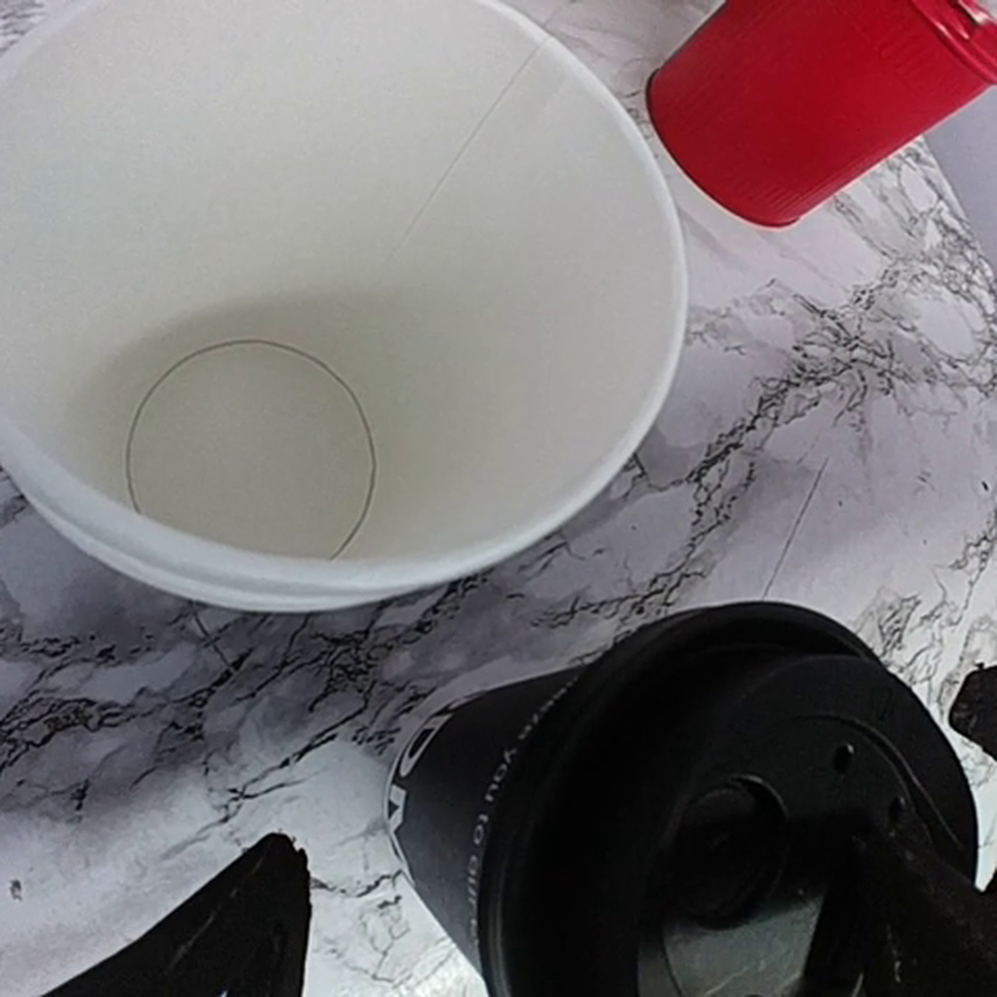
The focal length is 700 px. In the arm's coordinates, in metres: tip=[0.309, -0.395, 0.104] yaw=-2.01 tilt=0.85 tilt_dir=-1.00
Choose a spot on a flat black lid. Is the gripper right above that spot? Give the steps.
Flat black lid: at (769, 813)
Going straight down, the gripper lands at: (580, 877)
Gap right in the picture ≈ 0.016 m
Gap up in the picture ≈ 0.010 m
Picture right, in the arm's axes = (cos(yaw), sin(yaw)) = (cos(-2.01), sin(-2.01)) = (-0.425, -0.905)
Picture up, in the arm's axes = (-sin(yaw), cos(yaw)) = (0.905, -0.425)
Move = gap right × picture right + gap up × picture up = 0.016 × (-0.425, -0.905) + 0.010 × (0.905, -0.425) = (0.002, -0.019) m
Target = tip + move = (0.309, -0.395) + (0.002, -0.019) = (0.311, -0.414) m
Distance to move = √(0.002² + (-0.019)²) = 0.019 m
Lined up (within 0.02 m)? 0.019 < 0.02, so yes
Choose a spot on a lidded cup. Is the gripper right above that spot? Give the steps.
Lidded cup: at (501, 833)
Going straight down, the gripper lands at: (580, 877)
Gap right in the picture ≈ -0.015 m
Gap up in the picture ≈ 0.009 m
Picture right, in the arm's axes = (cos(yaw), sin(yaw)) = (cos(-2.01), sin(-2.01)) = (-0.425, -0.905)
Picture up, in the arm's axes = (-sin(yaw), cos(yaw)) = (0.905, -0.425)
Move = gap right × picture right + gap up × picture up = -0.015 × (-0.425, -0.905) + 0.009 × (0.905, -0.425) = (0.015, 0.010) m
Target = tip + move = (0.309, -0.395) + (0.015, 0.010) = (0.324, -0.385) m
Distance to move = √(0.015² + 0.010²) = 0.018 m
Lined up (within 0.02 m)? 0.018 < 0.02, so yes
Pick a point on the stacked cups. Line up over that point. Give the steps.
Stacked cups: at (302, 291)
Going straight down, the gripper lands at: (580, 877)
Gap right in the picture ≈ -0.041 m
Gap up in the picture ≈ 0.112 m
Picture right, in the arm's axes = (cos(yaw), sin(yaw)) = (cos(-2.01), sin(-2.01)) = (-0.425, -0.905)
Picture up, in the arm's axes = (-sin(yaw), cos(yaw)) = (0.905, -0.425)
Move = gap right × picture right + gap up × picture up = -0.041 × (-0.425, -0.905) + 0.112 × (0.905, -0.425) = (0.119, -0.010) m
Target = tip + move = (0.309, -0.395) + (0.119, -0.010) = (0.428, -0.405) m
Distance to move = √(0.119² + (-0.010)²) = 0.119 m
Lined up to begin with (within 0.02 m)? 0.119 ≥ 0.02, so no
